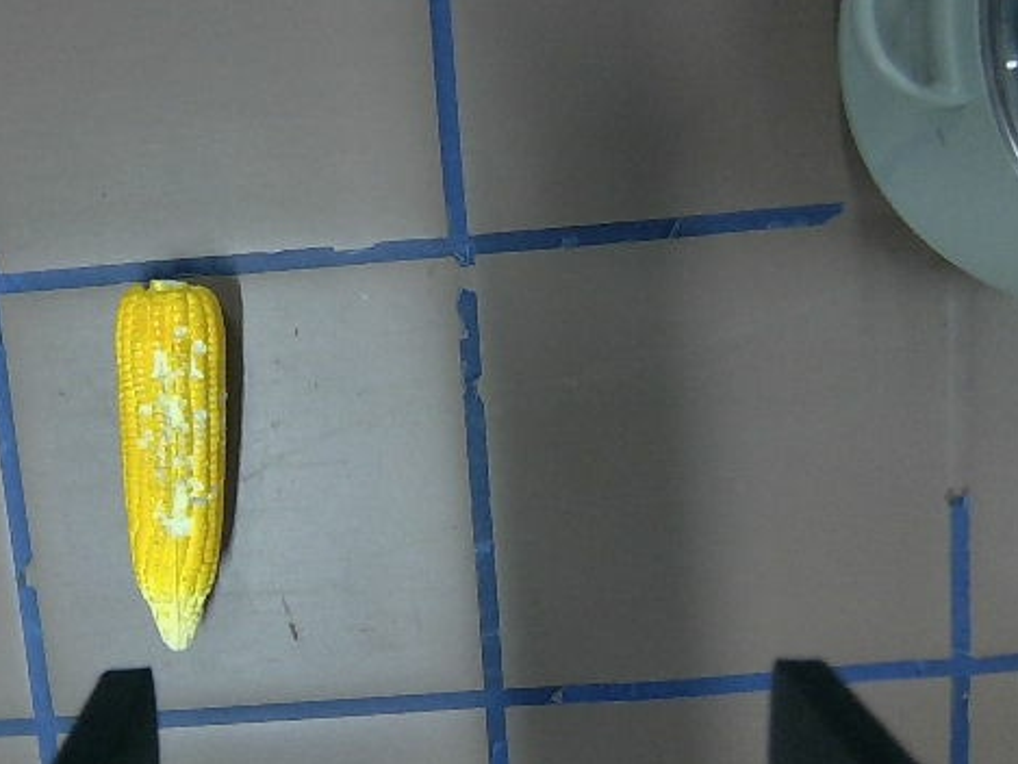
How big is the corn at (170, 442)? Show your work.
True span ≈ 18.4 cm
Opposite edges: (170, 283), (170, 647)
Apparent span = 647 - 283 = 364 px
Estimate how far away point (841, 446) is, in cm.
50.1
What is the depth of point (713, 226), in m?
0.49
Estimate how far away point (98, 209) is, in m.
0.49
